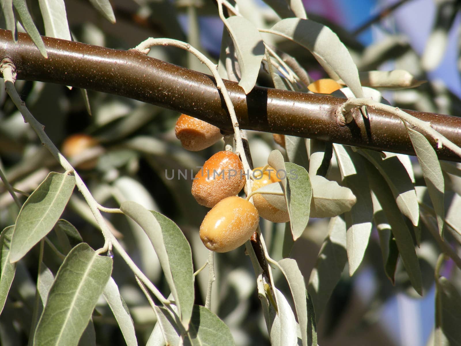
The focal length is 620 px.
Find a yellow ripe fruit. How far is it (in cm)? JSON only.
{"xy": [229, 225], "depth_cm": 17.0}
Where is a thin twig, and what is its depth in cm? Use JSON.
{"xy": [210, 279], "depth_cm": 18.0}
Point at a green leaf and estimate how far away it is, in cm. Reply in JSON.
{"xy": [396, 226], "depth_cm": 21.1}
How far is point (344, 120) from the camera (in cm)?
19.7
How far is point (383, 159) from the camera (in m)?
0.212
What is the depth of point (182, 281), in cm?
16.7
